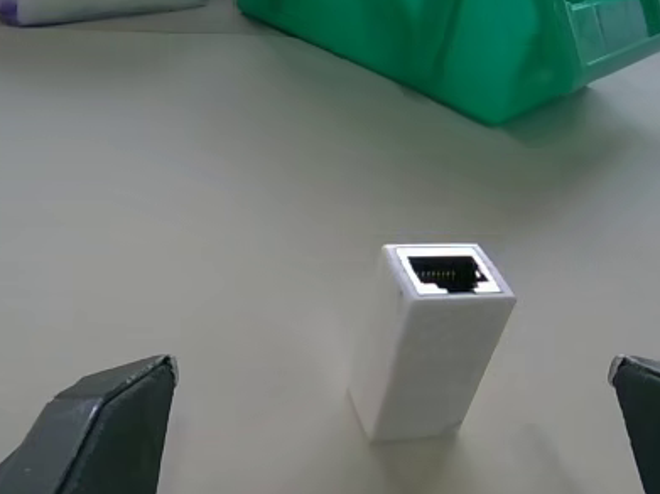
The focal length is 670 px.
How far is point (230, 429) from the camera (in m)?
0.125
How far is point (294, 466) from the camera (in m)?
0.121
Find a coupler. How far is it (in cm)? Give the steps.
Location: (431, 339)
Edges: (395, 440), (459, 243)
Size in the image = sqrt((459 - 395)**2 + (440 - 243)**2) = 207 px
True size ~ 3.9 cm
Distance = focal length * true size / size in the image = 670 * 3.9 / 207 = 12.6 cm
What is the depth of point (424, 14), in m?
0.248
